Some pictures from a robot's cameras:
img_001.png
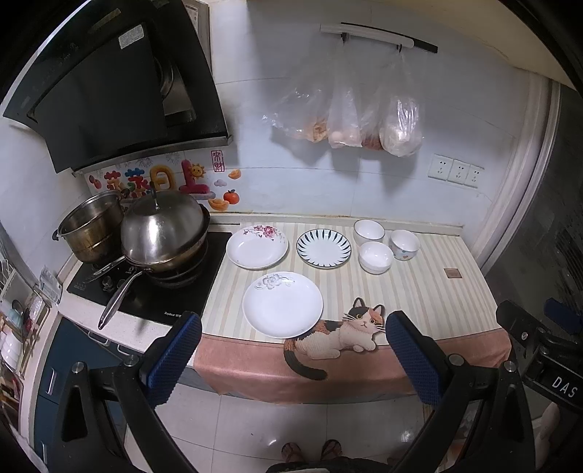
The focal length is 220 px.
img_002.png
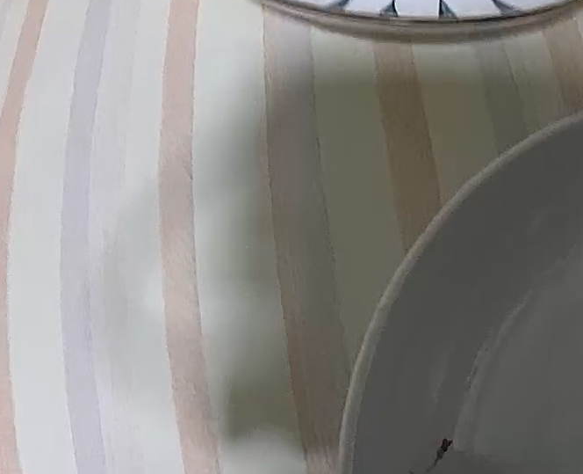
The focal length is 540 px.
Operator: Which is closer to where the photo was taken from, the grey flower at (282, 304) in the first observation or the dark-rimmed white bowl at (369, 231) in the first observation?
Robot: the grey flower
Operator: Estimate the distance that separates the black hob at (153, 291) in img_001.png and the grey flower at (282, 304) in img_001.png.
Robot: 420 millimeters
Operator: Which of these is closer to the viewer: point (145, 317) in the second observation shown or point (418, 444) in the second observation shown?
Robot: point (418, 444) in the second observation shown
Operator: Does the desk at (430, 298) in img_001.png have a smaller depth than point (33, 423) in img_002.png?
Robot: no
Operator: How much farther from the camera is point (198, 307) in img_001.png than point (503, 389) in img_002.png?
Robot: 456 millimeters
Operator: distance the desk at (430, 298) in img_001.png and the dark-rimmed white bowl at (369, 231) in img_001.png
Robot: 314 millimeters
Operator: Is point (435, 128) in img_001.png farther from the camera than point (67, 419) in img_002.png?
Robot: yes
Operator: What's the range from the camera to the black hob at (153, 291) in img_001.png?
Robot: 610 millimeters
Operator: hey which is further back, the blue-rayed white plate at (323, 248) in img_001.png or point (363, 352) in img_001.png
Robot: the blue-rayed white plate at (323, 248) in img_001.png
